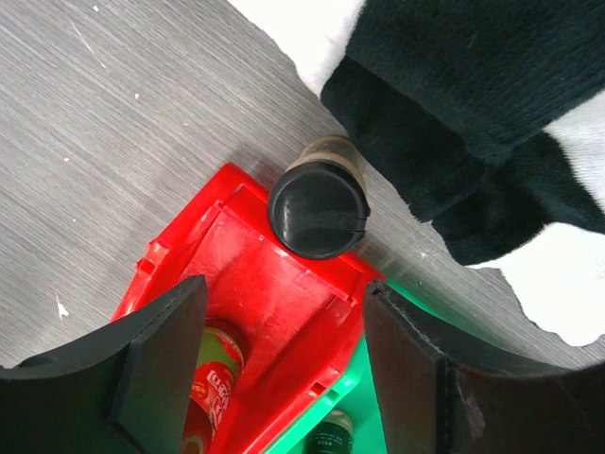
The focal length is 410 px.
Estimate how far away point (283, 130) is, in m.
0.258
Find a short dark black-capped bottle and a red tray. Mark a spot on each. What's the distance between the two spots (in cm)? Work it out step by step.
Short dark black-capped bottle: at (318, 198), depth ~ 16.1 cm
Red tray: at (286, 297), depth ~ 29.4 cm
Offset in the image plane ~ 6.2 cm
Depth offset = 29.4 - 16.1 = 13.3 cm
Straight-line distance = sqrt(offset in the image plane**2 + depth offset**2) = sqrt(6.2**2 + 13.3**2) = 14.7 cm
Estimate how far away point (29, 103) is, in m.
0.278
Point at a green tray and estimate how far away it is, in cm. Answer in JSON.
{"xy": [362, 399], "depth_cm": 31.4}
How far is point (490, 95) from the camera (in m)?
0.113
